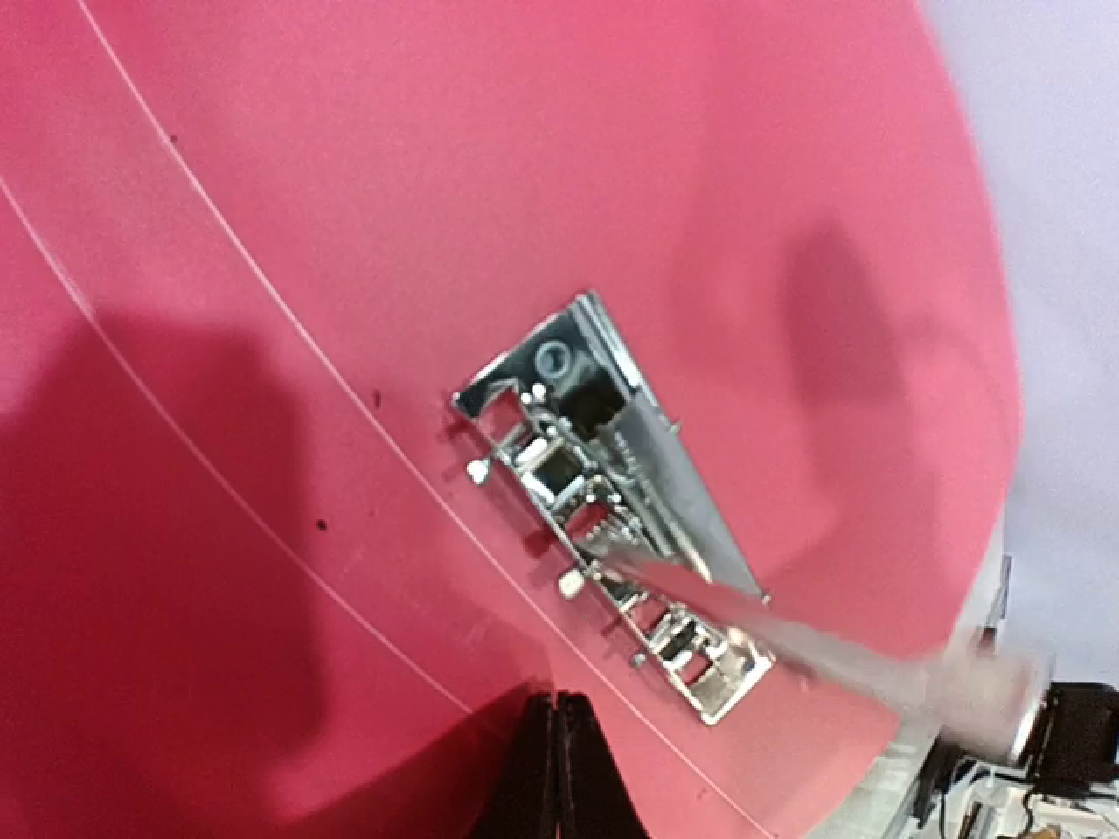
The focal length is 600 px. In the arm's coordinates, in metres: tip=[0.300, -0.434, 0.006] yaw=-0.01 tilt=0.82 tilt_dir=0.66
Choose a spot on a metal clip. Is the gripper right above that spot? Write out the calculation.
Metal clip: at (565, 409)
Spot straight below the gripper: (545, 712)
Gap right in the picture ≈ -0.002 m
Gap up in the picture ≈ 0.053 m
Picture right, in the arm's axes = (cos(yaw), sin(yaw)) = (cos(-0.01), sin(-0.01)) = (1.000, -0.010)
Picture up, in the arm's axes = (-sin(yaw), cos(yaw)) = (0.010, 1.000)
Move = gap right * picture right + gap up * picture up = -0.002 * (1.000, -0.010) + 0.053 * (0.010, 1.000) = (-0.001, 0.053) m
Goal = tip + move = (0.300, -0.434) + (-0.001, 0.053) = (0.299, -0.381) m
Length of the move = sqrt((-0.001)^2 + 0.053^2) = 0.053 m
Lined up (within 0.02 m)? 0.053 >= 0.02, so no
